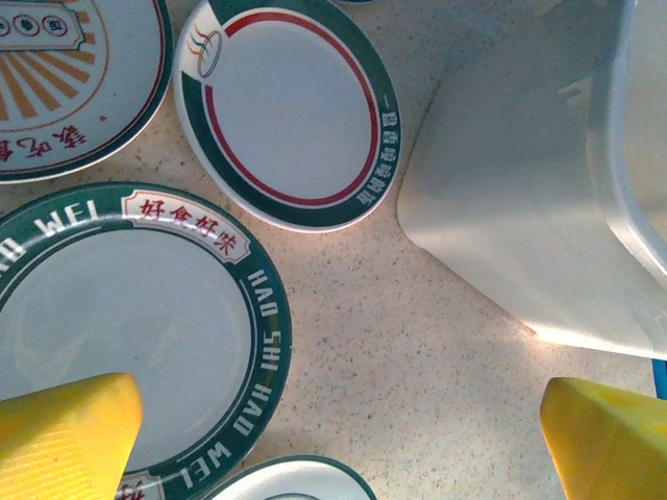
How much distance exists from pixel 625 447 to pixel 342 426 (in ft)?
0.842

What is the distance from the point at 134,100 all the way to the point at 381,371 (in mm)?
257

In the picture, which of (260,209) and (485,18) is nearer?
(260,209)

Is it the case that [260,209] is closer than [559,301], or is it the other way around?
[260,209]

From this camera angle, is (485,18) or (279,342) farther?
(485,18)

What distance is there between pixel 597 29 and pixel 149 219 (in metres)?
0.287

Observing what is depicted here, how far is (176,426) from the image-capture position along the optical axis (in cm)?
23.2

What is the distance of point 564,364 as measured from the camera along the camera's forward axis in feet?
1.555

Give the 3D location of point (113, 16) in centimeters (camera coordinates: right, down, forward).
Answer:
(-12.8, -13.6, 23.3)

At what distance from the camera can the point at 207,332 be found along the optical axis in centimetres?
24.8

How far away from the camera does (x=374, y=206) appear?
0.311 meters

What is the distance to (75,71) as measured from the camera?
8.72 inches

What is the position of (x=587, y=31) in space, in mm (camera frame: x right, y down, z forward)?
(157, -135, 248)

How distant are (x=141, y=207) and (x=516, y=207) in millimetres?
223

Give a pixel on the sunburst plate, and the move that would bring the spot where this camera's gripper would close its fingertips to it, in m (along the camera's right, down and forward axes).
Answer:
[63,83], offset (-0.148, -0.124, 0.124)

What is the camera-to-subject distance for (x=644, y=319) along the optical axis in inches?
11.00

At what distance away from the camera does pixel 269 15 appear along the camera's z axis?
28.8cm

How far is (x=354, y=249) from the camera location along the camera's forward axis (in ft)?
1.054

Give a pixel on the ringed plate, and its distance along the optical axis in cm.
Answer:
(283,109), 29.4 cm
